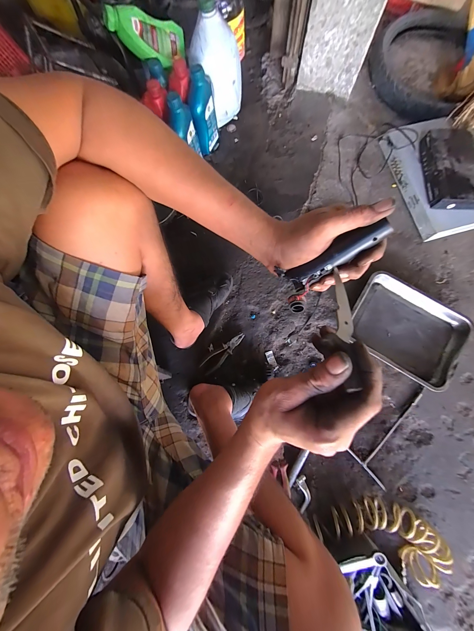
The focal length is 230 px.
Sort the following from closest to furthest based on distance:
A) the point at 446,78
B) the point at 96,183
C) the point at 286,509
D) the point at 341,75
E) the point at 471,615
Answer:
1. the point at 96,183
2. the point at 286,509
3. the point at 471,615
4. the point at 341,75
5. the point at 446,78

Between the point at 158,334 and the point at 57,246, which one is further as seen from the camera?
the point at 158,334

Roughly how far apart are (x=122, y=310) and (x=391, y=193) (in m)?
1.017

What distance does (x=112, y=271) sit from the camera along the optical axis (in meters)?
0.305

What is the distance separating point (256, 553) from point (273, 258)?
1.282ft

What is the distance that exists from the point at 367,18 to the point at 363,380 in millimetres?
1141

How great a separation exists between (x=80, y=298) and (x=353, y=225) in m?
0.341

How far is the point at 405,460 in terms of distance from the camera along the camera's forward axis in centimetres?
69.3

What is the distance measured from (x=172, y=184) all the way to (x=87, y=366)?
23.3 cm

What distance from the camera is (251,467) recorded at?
0.252 meters

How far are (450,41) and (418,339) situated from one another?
128.0cm

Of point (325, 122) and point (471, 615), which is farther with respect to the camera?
point (325, 122)

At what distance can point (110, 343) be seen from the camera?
36.8cm

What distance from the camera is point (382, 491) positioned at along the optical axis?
67.4cm

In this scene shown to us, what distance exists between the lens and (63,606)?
0.550 feet

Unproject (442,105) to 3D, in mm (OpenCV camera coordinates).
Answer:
(734, -751, 837)

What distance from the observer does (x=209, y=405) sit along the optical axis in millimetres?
595

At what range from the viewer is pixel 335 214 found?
246 millimetres

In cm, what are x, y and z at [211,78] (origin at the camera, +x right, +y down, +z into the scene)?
(-8.8, -81.0, 79.6)

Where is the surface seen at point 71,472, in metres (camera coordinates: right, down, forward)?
(-0.163, 0.155, 0.230)

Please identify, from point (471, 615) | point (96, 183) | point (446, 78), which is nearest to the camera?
point (96, 183)

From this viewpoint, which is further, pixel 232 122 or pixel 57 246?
pixel 232 122

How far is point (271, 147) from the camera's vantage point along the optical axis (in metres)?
0.898
